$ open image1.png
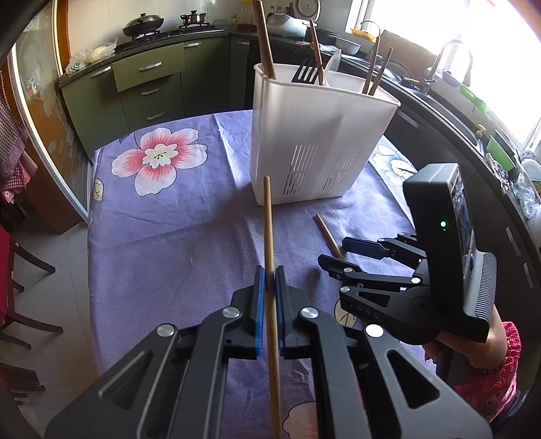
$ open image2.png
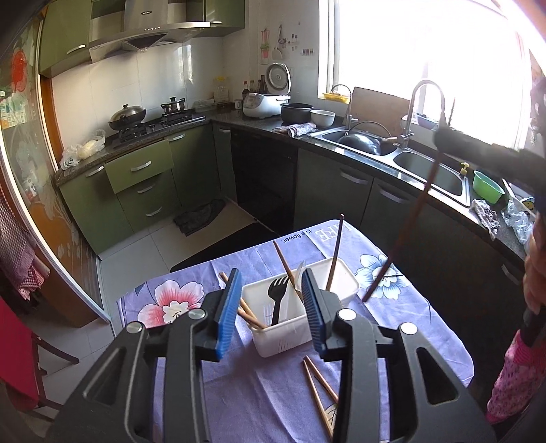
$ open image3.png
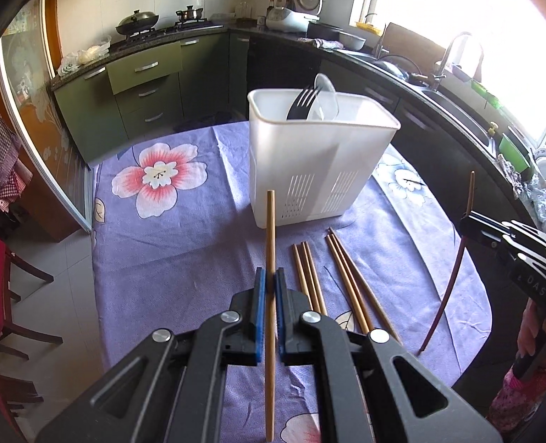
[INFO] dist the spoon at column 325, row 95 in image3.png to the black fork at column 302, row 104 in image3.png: 2.7 centimeters
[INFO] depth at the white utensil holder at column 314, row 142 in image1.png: 18.3 centimeters
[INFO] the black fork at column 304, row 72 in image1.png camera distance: 16.8 centimeters
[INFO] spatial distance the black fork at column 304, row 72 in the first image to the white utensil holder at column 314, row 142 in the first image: 7.7 centimeters
